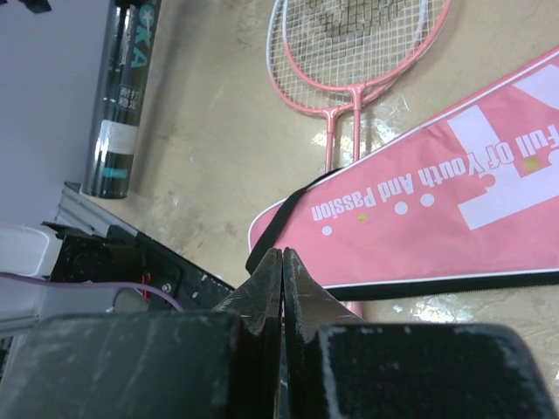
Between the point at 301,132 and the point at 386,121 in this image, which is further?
the point at 301,132

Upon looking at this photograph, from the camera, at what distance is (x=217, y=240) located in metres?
0.484

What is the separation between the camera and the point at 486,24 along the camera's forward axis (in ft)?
1.076

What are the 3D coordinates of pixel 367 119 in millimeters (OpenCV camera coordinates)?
(90, -107, 384)

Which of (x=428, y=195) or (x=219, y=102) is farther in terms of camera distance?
(x=219, y=102)

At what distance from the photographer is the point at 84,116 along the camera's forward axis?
677 millimetres

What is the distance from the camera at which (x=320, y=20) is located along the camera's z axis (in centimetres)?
41.0

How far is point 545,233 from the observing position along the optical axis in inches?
10.85

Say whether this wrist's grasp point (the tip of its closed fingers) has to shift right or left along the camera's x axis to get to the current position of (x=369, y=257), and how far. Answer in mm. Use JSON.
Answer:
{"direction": "right", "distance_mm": 82}

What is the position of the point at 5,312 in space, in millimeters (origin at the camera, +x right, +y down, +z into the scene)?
(-571, 198, 690)

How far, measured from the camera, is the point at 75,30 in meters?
0.616

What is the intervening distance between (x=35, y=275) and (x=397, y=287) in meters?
0.415

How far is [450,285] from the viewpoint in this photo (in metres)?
0.304

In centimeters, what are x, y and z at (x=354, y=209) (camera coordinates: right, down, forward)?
(6.7, -0.5, 34.2)

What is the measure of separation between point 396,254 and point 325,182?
102mm

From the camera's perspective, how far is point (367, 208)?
336mm

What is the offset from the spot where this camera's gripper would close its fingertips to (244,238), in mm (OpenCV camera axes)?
(-54, 14, 309)

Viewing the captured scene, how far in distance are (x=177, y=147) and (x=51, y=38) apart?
0.316 metres

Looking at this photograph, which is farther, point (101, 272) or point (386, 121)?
point (101, 272)

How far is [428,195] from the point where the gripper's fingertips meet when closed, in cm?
21.1

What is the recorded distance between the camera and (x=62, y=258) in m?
0.425

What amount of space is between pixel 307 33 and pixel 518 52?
0.229 meters

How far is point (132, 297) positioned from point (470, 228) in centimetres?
50.5

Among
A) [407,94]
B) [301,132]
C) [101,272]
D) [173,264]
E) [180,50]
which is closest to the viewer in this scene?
[407,94]

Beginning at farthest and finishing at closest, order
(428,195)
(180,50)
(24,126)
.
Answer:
(24,126)
(180,50)
(428,195)

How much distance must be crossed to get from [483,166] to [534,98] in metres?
0.067

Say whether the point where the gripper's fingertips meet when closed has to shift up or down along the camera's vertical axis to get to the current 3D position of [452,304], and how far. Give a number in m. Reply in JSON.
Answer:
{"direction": "down", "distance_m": 0.067}
